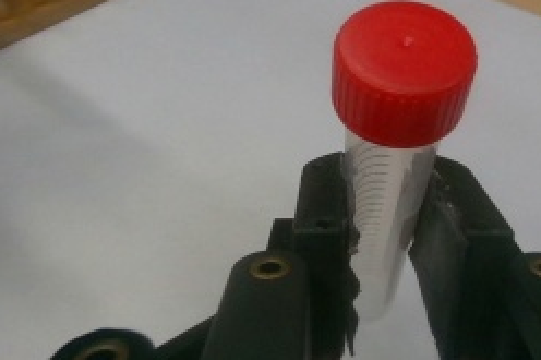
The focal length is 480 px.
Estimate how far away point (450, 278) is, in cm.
7.8
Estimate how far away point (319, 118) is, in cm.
32.4
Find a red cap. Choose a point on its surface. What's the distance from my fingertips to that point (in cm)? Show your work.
Where the fingertips would meet: pixel (372, 197), depth ≈ 11.2 cm
Red cap: pixel (404, 53), depth ≈ 5.7 cm
Ahead = object depth − fingertip depth = 5.7 − 11.2 = -5.5 cm
Right of the fingertips ≈ -0.1 cm
Down from the fingertips ≈ -2.0 cm
Straight-line distance = √(ahead² + right² + down²) = √((-5.5)² + (-0.1)² + (-2.0)²) = 5.9 cm
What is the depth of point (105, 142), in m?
0.31
